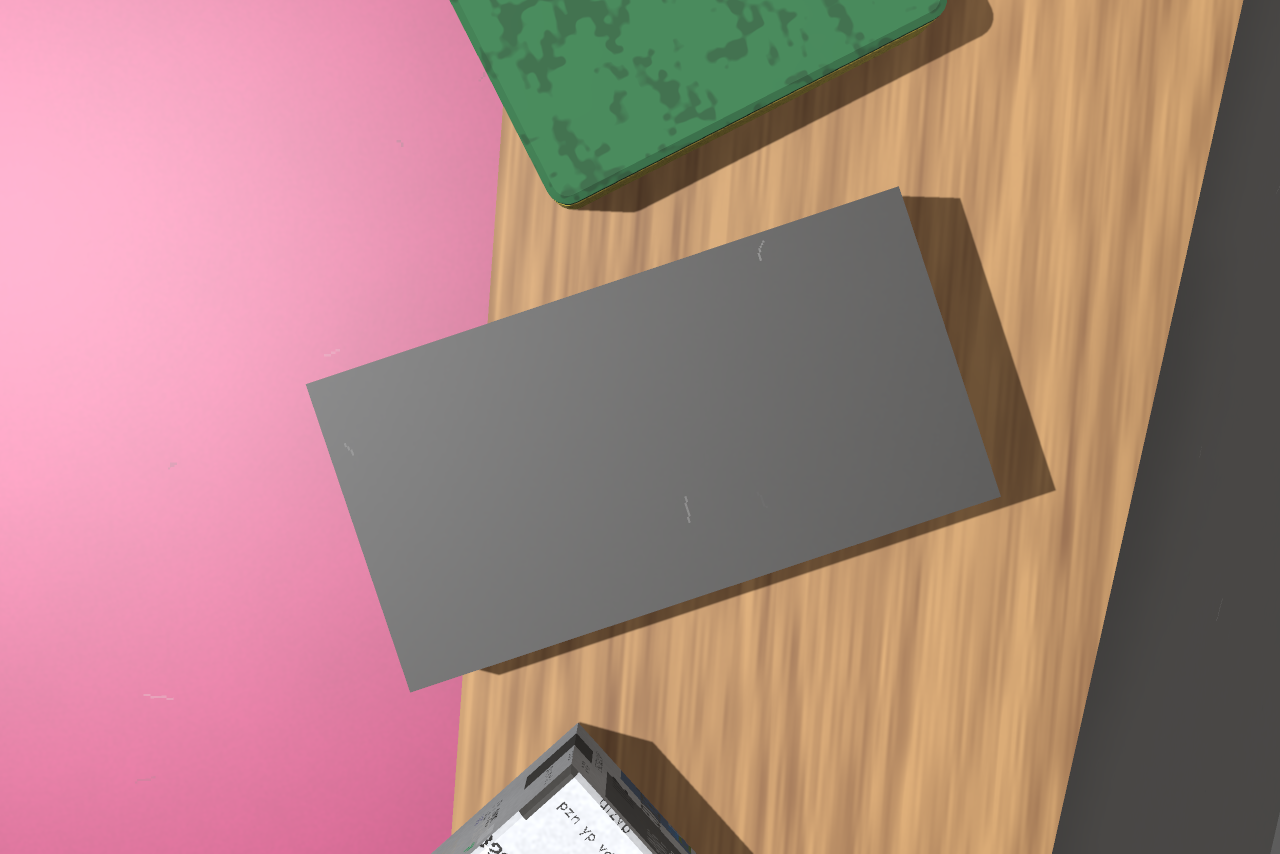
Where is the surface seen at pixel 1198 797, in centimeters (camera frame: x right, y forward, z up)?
(6.3, 32.8, -4.2)

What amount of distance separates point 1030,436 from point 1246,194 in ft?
0.17

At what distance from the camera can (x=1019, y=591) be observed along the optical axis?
410 millimetres

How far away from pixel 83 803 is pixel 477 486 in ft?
0.28

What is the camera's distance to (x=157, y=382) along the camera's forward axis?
41.2cm

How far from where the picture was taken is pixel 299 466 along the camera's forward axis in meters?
0.41

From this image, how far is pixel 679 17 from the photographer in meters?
0.38

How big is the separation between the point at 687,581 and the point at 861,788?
55 mm

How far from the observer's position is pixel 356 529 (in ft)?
1.23

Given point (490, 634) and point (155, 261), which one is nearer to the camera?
point (490, 634)

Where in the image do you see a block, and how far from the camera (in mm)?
[654,439], 374 mm

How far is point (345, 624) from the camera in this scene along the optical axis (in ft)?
1.35

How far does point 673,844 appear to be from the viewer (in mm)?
399

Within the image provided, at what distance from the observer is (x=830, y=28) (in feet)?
1.24

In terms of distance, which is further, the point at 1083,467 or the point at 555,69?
the point at 1083,467

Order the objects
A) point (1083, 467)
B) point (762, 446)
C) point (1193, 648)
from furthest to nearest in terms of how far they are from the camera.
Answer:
point (1083, 467)
point (762, 446)
point (1193, 648)

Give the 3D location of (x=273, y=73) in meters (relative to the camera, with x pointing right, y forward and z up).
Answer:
(-0.051, 0.409, 0.050)
